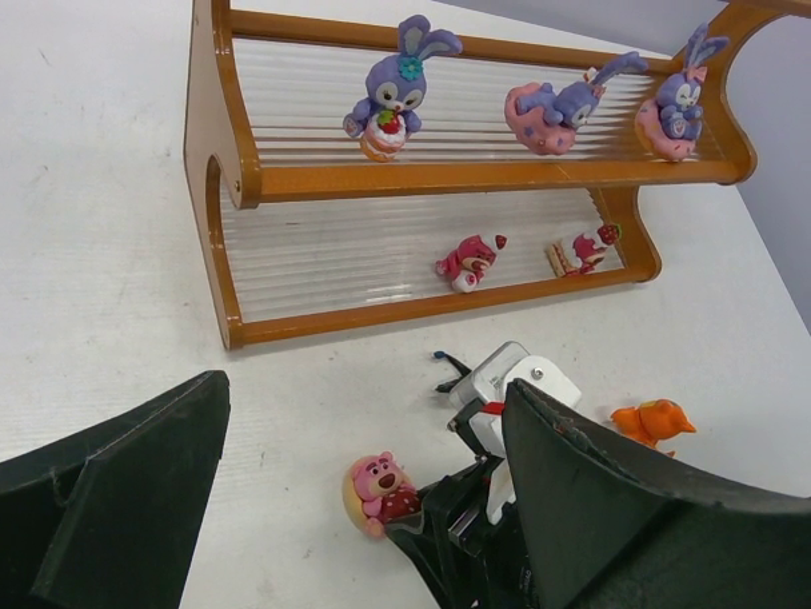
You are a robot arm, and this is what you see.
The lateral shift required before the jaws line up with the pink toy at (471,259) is 8.4cm right.
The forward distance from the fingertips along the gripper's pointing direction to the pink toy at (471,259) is 27.3cm.
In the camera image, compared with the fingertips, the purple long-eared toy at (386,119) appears higher.
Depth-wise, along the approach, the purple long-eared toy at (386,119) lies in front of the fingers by 21.4cm.
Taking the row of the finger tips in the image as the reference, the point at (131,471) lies below it.
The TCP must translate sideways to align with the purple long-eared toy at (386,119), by 0.5cm right.
